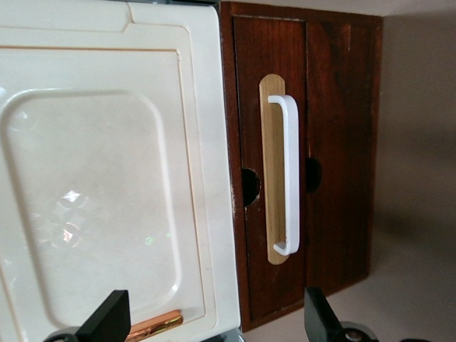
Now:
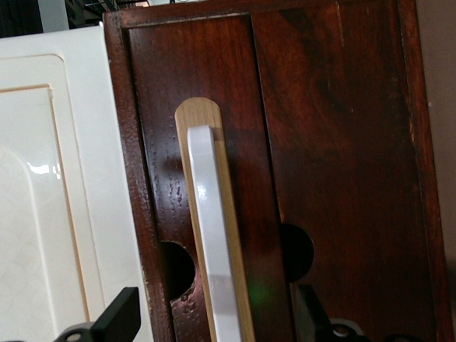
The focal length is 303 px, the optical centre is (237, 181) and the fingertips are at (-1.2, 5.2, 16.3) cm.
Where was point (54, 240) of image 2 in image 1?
[174, 167]
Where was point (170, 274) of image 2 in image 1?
[246, 190]
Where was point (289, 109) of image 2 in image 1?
[319, 88]
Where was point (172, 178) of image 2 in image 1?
[253, 127]
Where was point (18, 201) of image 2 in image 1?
[148, 138]
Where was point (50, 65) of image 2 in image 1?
[178, 34]
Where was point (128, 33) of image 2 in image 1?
[234, 20]
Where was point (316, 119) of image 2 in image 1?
[331, 96]
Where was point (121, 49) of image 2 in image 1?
[229, 32]
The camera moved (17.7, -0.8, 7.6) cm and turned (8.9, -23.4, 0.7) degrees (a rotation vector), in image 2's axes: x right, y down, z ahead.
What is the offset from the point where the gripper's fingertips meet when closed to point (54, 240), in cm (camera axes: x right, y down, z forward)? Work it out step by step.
Match in image 1: (174, 167)
Lens distortion: small
With the camera's turn undone = (174, 167) rotated by (-8.9, 23.4, -0.7) degrees = (300, 215)
Parallax in x = 300 - 54 = 246 px
Pixels from centre = 300 - 237 = 63 px
Depth = (focal length × move right - pixels from centre × move ahead) / parallax = (303 × 17.7 - 63 × 7.6) / 246 = (5363.1 - 478.8) / 246 = 4884.3 / 246 = 19.9 cm
Right of the camera ≈ -12.2 cm
Down from the camera ≈ 3.8 cm
Offset = (right, down, depth) - fingertips = (-12.2, 3.8, 19.9) - (-1.2, 5.2, 16.3) = (-11.0, -1.4, 3.6) cm
If I closed now, would that point be between the fingertips? no
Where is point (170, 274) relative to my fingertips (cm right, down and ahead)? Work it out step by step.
Match in image 1: (246, 190)
Lens distortion: small
With the camera's turn undone = (246, 190) rotated by (-8.9, 23.4, -0.7) degrees = (381, 241)
Parallax in x = 381 - 170 = 211 px
Pixels from centre = 381 - 237 = 144 px
Depth = (focal length × move right - pixels from centre × move ahead) / parallax = (303 × 17.7 - 144 × 7.6) / 211 = (5363.1 - 1094.4) / 211 = 4268.7 / 211 = 20.2 cm
Right of the camera = (x - centre x) × depth / focal length = (170 - 237) × 20.2 / 303 = -4.5 cm
Down from the camera = (y - centre y) × depth / focal length = (274 - 181) × 20.2 / 303 = 6.2 cm
Offset = (right, down, depth) - fingertips = (-4.5, 6.2, 20.2) - (-1.2, 5.2, 16.3) = (-3.3, 1.0, 3.9) cm
If I closed now, would that point be between the fingertips? no
